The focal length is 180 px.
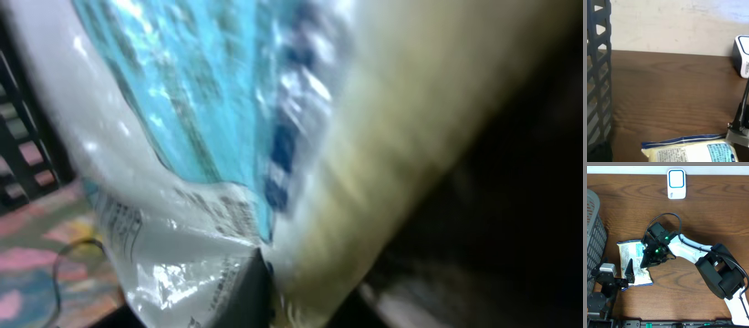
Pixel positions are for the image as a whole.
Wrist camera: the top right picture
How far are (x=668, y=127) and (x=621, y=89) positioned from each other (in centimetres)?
15.5

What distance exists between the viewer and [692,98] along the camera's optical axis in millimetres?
401

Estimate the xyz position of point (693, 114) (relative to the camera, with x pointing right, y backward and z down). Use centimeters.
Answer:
(5.2, -35.7, 6.7)

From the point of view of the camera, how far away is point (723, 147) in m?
0.25

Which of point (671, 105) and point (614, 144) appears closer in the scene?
point (614, 144)

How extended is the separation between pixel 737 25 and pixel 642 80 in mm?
329

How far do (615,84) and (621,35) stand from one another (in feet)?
0.65

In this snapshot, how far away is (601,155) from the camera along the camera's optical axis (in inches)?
3.71

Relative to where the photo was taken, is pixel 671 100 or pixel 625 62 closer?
pixel 671 100

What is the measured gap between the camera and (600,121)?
23.8 centimetres

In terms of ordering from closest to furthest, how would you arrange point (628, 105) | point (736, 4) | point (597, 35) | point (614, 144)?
point (597, 35) → point (614, 144) → point (628, 105) → point (736, 4)

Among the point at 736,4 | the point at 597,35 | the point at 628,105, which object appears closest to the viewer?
the point at 597,35

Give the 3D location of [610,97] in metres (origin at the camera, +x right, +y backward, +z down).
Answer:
(-0.074, -0.256, 0.022)

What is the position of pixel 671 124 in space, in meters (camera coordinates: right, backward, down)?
(0.007, -0.335, 0.079)

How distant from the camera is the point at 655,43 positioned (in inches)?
22.87

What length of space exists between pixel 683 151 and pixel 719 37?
41.7 centimetres

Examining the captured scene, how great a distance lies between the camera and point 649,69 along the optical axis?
505 millimetres

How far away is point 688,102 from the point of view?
1.278 ft

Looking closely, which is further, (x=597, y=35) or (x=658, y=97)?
(x=658, y=97)

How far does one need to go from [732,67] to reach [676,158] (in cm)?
38.0

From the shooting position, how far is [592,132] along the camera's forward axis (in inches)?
8.44

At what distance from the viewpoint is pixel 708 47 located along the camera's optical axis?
578 mm

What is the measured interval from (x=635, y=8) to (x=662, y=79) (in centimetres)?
22.1
